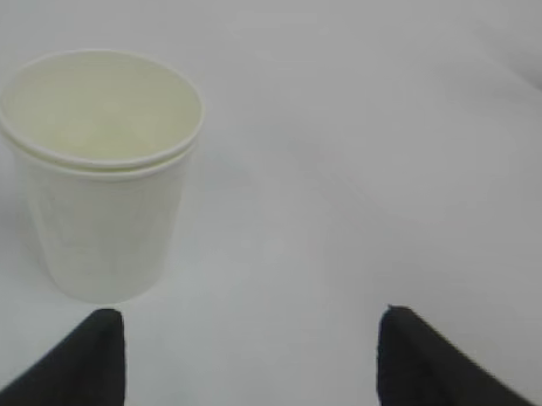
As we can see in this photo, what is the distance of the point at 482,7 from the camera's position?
1.806 feet

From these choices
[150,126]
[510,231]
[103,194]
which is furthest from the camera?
[510,231]

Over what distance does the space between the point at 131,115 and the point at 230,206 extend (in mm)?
80

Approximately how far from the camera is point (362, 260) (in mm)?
284

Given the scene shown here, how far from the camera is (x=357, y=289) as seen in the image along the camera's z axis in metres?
0.27

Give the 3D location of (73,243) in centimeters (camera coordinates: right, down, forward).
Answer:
(-7.3, 1.5, 21.1)

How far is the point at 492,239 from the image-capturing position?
312mm

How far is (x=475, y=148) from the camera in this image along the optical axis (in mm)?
373

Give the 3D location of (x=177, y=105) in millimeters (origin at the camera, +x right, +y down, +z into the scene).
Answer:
(-36, -37, 220)

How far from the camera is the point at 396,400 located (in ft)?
0.35

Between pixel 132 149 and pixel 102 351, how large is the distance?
6.02 inches

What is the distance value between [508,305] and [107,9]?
34.0 centimetres

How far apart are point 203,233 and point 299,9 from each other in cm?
27.7

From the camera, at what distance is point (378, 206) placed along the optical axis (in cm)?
31.6

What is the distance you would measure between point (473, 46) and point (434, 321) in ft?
0.99

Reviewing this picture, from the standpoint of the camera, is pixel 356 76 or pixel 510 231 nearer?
pixel 510 231

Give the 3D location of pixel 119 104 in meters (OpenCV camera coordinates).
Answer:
(-0.062, -0.040, 0.234)

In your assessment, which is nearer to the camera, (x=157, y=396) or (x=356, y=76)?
(x=157, y=396)

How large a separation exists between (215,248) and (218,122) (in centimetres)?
10.3

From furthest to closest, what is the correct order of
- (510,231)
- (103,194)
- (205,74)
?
1. (205,74)
2. (510,231)
3. (103,194)

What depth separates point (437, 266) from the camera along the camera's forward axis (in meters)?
0.29

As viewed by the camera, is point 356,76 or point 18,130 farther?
point 356,76

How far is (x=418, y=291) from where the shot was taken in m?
0.28
